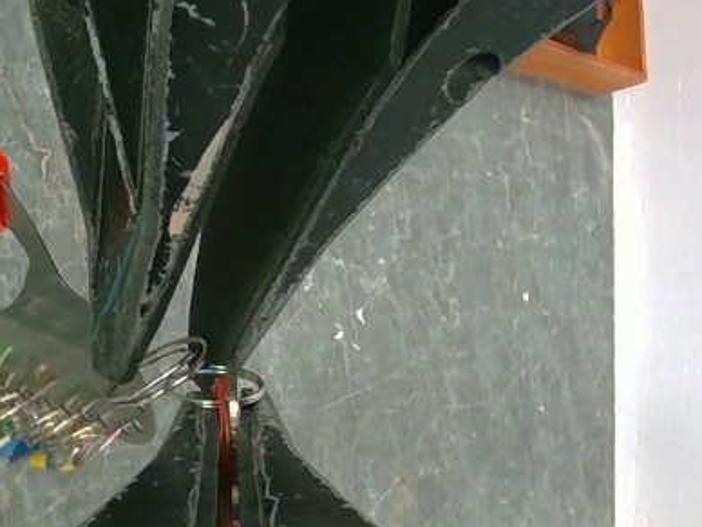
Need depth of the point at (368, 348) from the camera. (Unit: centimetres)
55.9
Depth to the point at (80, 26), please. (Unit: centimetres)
14.3
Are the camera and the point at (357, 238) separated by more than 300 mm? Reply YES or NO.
YES
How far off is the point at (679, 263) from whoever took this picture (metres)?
0.798
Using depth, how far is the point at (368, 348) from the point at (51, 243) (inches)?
9.6
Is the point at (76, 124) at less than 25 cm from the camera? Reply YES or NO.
YES
